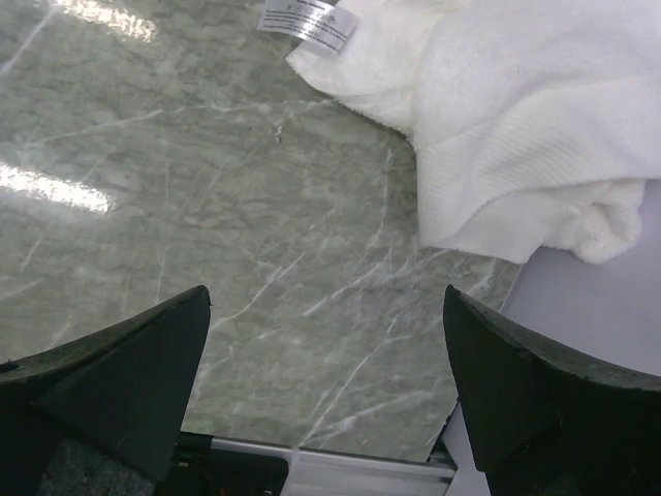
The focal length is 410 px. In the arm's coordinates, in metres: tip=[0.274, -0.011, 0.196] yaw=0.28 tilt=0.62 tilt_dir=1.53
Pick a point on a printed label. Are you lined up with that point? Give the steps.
Printed label: pixel (324, 25)
Where the gripper would land if it went straight down: (283, 203)
Error right in the image ≈ 0.031 m
Error up in the image ≈ 0.125 m
Image right, in the arm's axes = (cos(yaw), sin(yaw)) = (cos(0.28), sin(0.28)) = (0.961, 0.276)
Image up, in the arm's axes = (-sin(yaw), cos(yaw)) = (-0.276, 0.961)
Move = error right · image right + error up · image up = 0.031 · (0.961, 0.276) + 0.125 · (-0.276, 0.961) = (-0.005, 0.129) m
Goal = tip + move = (0.274, -0.011) + (-0.005, 0.129) = (0.269, 0.118) m
Length of the move = √((-0.005)² + 0.129²) = 0.129 m
Lined up (within 0.02 m)? 0.129 ≥ 0.02, so no
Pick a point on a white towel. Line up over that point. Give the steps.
White towel: pixel (524, 102)
Where the gripper would land if it went straight down: (283, 203)
Error right in the image ≈ 0.167 m
Error up in the image ≈ 0.075 m
Image right, in the arm's axes = (cos(yaw), sin(yaw)) = (cos(0.28), sin(0.28)) = (0.961, 0.276)
Image up, in the arm's axes = (-sin(yaw), cos(yaw)) = (-0.276, 0.961)
Move = error right · image right + error up · image up = 0.167 · (0.961, 0.276) + 0.075 · (-0.276, 0.961) = (0.140, 0.118) m
Goal = tip + move = (0.274, -0.011) + (0.140, 0.118) = (0.414, 0.107) m
Length of the move = √(0.140² + 0.118²) = 0.183 m
Lined up before the move (within 0.02 m)? 0.183 ≥ 0.02, so no
